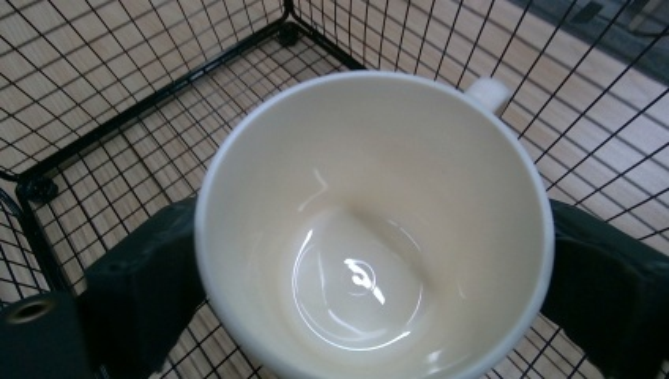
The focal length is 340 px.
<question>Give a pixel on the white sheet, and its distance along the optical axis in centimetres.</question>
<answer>I can't see the white sheet here.</answer>
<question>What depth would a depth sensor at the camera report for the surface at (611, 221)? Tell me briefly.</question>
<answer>Depth: 17.6 centimeters.</answer>
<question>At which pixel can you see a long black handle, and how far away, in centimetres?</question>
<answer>This photo doesn't show any long black handle.</answer>
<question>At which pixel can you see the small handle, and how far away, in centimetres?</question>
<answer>(488, 92), 11.1 centimeters</answer>
